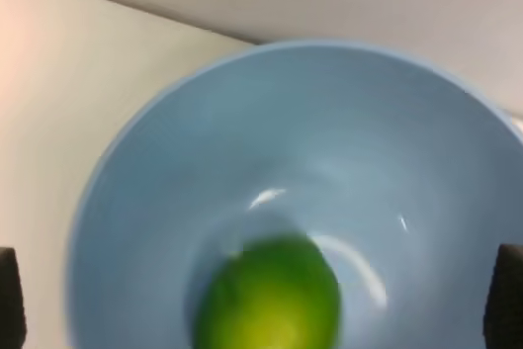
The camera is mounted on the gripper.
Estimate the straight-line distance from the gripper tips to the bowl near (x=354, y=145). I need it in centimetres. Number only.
18.7
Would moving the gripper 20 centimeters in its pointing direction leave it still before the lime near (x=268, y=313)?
no
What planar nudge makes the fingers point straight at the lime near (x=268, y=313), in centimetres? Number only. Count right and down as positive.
[+0.7, +8.0]
